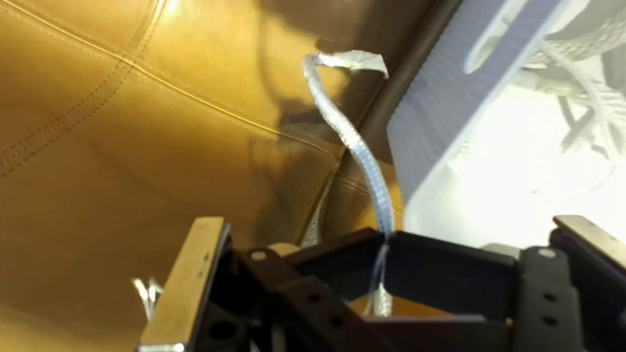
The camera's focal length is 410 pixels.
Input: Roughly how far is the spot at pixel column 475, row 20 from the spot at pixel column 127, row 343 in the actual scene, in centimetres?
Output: 27.3cm.
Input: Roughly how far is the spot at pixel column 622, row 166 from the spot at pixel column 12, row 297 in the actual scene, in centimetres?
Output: 45.7cm.
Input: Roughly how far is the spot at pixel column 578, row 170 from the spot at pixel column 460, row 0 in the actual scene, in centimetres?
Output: 18.7cm.
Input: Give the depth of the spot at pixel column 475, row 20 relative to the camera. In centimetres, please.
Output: 27.0cm.
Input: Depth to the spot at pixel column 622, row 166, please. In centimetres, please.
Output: 37.4cm.
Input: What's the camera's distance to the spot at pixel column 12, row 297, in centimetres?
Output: 18.8cm.
